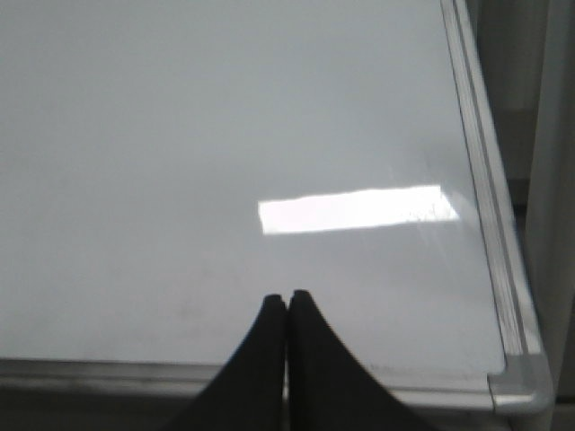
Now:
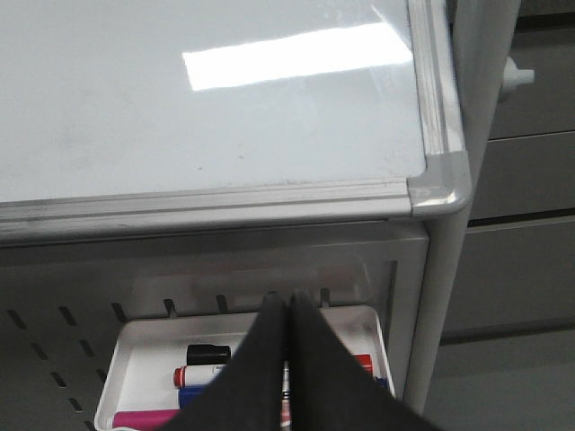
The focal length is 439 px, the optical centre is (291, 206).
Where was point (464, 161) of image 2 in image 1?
[543, 363]
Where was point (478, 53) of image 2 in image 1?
[549, 264]
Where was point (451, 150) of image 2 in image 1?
[530, 351]
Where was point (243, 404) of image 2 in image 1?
on the gripper
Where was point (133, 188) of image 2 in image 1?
hidden
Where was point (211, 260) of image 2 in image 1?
out of view
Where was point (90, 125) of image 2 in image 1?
[205, 298]
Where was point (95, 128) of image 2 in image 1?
[209, 302]
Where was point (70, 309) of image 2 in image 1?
out of view
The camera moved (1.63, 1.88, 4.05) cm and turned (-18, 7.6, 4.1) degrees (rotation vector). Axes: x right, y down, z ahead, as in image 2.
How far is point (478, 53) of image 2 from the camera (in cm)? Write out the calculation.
In image 1: (549, 264)
Lens distortion: small
With the camera's turn undone = (549, 264) rotated by (18, -7.6, -4.1) degrees = (477, 110)
Shift in y = 110 − 53 = 57 px
Pixels from centre = 110 − 206 = -96 px
Depth = (focal length × move down − pixels from centre × move ahead) ÷ shift = (439 × 1.88 − (-96) × 4.05) ÷ 57 = (825.32 − (-388.8)) ÷ 57 = 1214.12 ÷ 57 = 21.3 cm
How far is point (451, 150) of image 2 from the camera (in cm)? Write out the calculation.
In image 1: (530, 351)
Lens distortion: small
With the camera's turn undone = (530, 351) rotated by (18, -7.6, -4.1) degrees = (454, 190)
Shift in y = 190 − 150 = 40 px
Pixels from centre = 190 − 206 = -16 px
Depth = (focal length × move down − pixels from centre × move ahead) ÷ shift = (439 × 1.88 − (-16) × 4.05) ÷ 40 = (825.32 − (-64.8)) ÷ 40 = 890.12 ÷ 40 = 22.3 cm
